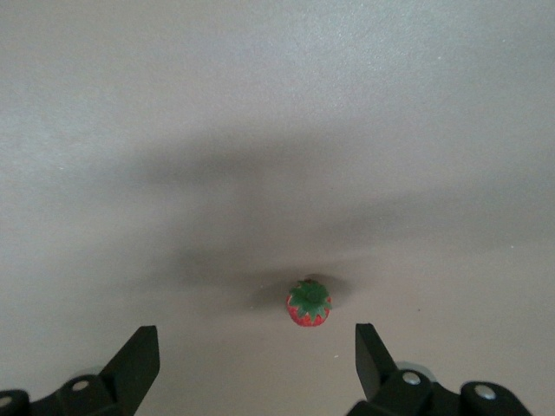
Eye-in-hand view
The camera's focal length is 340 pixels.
Would you mind estimating how wide the strawberry @ (309,299) is (cm)? Return JSON.
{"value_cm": 3.2}

